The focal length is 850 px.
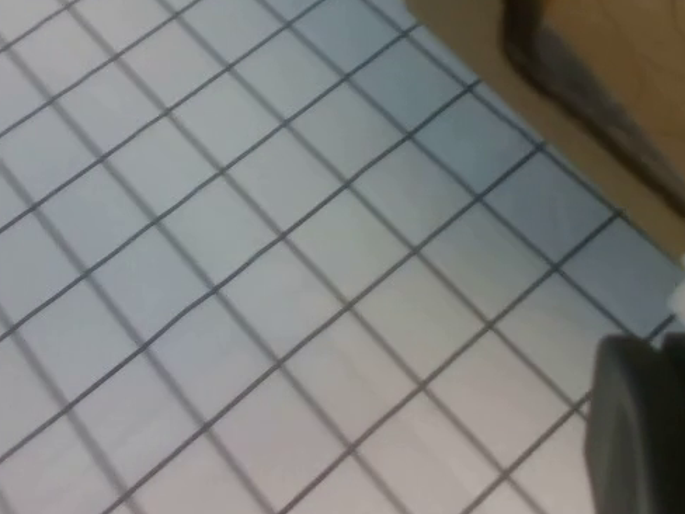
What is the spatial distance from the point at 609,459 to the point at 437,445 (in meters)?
0.24

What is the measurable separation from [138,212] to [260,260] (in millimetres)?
67

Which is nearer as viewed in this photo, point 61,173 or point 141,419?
point 141,419

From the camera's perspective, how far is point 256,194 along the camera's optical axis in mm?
409

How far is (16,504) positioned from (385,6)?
303 mm

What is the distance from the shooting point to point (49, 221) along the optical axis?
0.41m

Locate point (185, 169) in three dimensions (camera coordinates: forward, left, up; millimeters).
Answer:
(418, 78, 44)

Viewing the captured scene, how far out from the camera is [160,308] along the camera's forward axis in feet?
1.27

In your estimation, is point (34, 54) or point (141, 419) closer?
point (141, 419)

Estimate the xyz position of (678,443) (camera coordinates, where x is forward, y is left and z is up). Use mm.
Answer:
(87, -34, -19)

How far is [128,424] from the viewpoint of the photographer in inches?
14.27

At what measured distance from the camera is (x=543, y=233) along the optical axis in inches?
15.30

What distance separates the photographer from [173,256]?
1.304 ft

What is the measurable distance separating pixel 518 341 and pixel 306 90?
0.553ft

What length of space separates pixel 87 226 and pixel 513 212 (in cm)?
20.2

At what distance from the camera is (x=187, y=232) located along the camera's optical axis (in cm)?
40.2

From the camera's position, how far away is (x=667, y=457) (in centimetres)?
8.4

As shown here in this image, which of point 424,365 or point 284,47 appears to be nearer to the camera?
point 424,365

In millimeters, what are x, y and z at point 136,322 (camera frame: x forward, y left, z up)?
(384, 93, -30)

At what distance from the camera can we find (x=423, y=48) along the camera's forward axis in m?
0.44

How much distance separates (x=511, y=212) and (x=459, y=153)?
4.0cm
